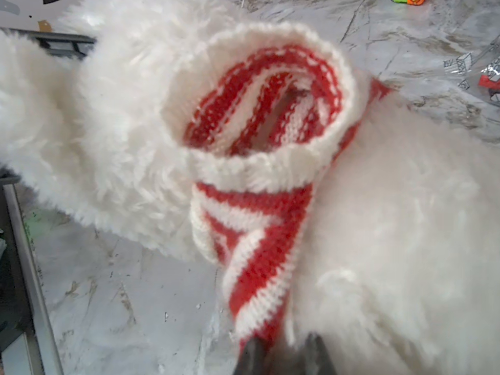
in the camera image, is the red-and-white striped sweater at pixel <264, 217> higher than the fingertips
yes
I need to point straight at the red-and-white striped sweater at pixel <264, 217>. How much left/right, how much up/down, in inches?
left: 0.2 inches, up: 1.4 inches
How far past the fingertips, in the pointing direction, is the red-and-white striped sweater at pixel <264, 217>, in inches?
0.4 inches
